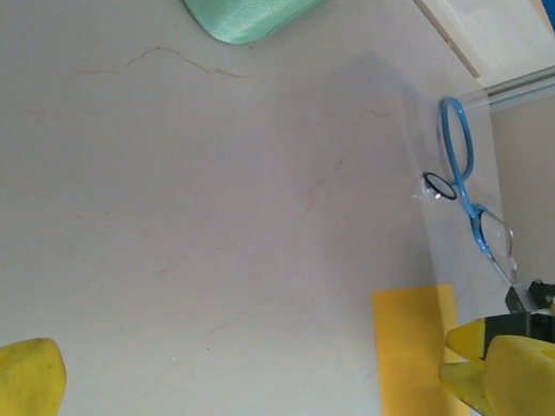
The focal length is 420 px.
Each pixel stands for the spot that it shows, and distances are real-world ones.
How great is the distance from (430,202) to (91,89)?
0.41 metres

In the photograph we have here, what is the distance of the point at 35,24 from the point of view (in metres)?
0.19

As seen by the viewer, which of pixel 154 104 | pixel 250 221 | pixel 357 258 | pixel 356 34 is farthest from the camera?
pixel 356 34

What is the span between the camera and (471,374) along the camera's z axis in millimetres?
446

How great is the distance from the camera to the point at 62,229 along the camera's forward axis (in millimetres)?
186

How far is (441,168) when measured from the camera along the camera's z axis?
55.7cm

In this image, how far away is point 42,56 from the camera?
0.19 meters

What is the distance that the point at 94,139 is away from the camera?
204mm

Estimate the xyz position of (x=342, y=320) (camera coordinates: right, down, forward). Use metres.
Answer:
(0.051, 0.089, 0.335)

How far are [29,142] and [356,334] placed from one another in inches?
10.77

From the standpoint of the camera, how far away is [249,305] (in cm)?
26.3

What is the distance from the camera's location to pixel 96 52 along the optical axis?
21.2 centimetres

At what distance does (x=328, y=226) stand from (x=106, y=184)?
0.614ft

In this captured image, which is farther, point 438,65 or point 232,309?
point 438,65

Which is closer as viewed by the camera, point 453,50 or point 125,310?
point 125,310

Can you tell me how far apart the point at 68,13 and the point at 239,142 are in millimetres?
122

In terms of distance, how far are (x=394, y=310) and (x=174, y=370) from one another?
0.805 feet

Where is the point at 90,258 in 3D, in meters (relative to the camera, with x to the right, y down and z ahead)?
(-0.087, 0.023, 0.193)

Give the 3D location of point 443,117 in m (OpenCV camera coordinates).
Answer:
(0.227, -0.125, 0.579)

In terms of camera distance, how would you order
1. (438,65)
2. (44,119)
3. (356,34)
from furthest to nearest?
1. (438,65)
2. (356,34)
3. (44,119)

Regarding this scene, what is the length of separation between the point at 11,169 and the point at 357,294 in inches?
10.72

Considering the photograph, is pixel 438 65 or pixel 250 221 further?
pixel 438 65

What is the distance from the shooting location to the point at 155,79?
237 millimetres
